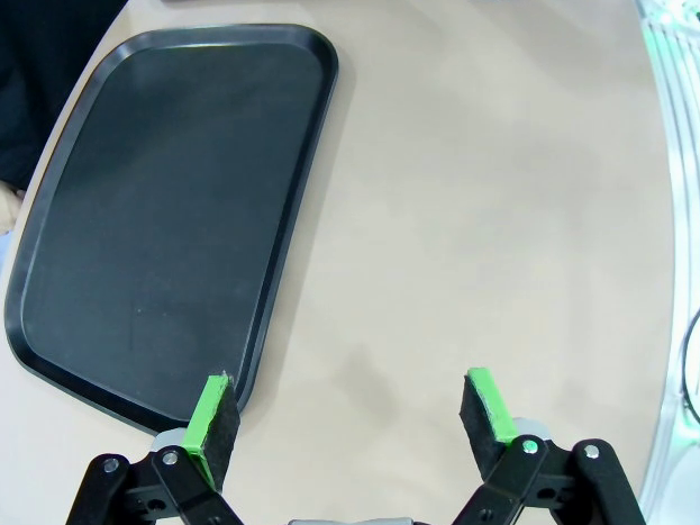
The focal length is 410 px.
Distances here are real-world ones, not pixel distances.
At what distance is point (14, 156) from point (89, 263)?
0.252m

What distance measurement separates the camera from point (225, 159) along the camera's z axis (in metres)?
0.302

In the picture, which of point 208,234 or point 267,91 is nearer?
point 208,234

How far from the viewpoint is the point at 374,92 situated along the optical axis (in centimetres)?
30.6

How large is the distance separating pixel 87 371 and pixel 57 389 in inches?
1.73

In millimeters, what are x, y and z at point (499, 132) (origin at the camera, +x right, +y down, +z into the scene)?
(115, -101, 289)

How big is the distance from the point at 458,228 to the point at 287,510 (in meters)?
0.228

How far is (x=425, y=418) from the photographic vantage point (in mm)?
247

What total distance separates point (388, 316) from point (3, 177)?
511 millimetres

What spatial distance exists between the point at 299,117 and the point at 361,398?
21.3cm

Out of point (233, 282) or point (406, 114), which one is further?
point (406, 114)

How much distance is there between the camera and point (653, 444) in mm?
222

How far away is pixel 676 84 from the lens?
287mm

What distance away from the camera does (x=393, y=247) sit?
0.276 meters

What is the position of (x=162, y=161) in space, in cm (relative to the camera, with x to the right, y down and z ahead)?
(-15.6, -8.5, 30.8)

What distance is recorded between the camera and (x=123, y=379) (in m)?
0.268

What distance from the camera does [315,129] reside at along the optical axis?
0.955 ft

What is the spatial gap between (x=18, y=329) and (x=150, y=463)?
0.316 metres

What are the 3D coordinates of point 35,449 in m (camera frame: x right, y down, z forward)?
(-0.288, 0.169, 0.263)

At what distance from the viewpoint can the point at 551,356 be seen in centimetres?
24.8

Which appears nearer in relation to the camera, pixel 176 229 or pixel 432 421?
pixel 432 421
